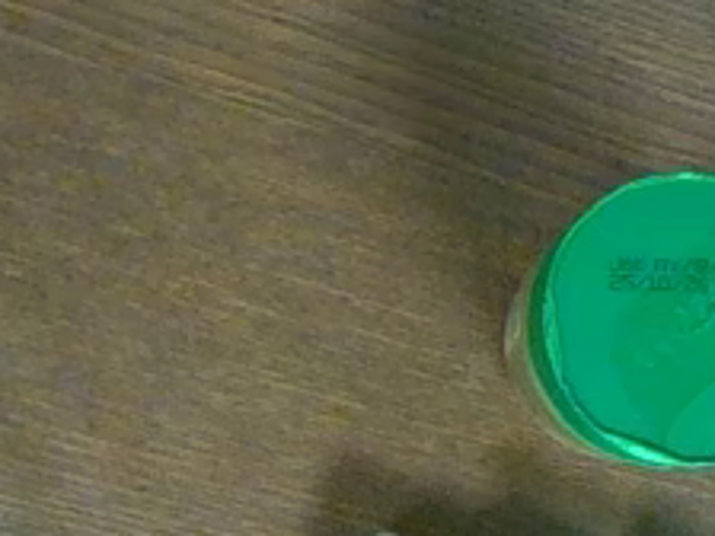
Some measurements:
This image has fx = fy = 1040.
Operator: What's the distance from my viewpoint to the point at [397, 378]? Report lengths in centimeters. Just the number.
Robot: 30.5
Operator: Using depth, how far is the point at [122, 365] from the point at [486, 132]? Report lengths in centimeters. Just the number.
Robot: 12.5
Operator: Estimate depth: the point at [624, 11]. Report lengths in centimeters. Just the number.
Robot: 32.0
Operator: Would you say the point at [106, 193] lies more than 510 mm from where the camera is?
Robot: No
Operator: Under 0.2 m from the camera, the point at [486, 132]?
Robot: No
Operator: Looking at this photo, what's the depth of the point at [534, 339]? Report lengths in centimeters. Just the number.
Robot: 23.7
